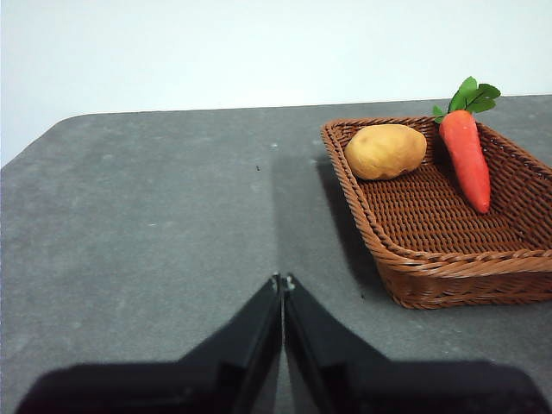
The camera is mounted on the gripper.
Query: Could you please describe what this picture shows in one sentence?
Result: A dark gripper reaches over a grey tabletop, with a brown wicker basket on the right holding a toy-like carrot with green leaves and a yellowish, potato-like object.
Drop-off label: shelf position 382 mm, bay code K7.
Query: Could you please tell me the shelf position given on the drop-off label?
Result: 382 mm
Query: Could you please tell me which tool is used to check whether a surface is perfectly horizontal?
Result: A spirit level
Query: Could you work out the distance between the wicker basket @ <405, 285> and pixel <115, 208>? [centimeters] Don't use digits.
Result: Thirty-one centimetres.
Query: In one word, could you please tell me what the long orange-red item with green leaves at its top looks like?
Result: Carrot
Query: please estimate depth for the wicker basket @ <405, 285>
[centimeters] Don't use digits.
Result: Twenty-seven centimetres.
Query: Range to pixel <433, 122>? [centimeters] Don't use digits.
Result: Forty-nine centimetres.
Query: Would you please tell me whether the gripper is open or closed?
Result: It looks closed.
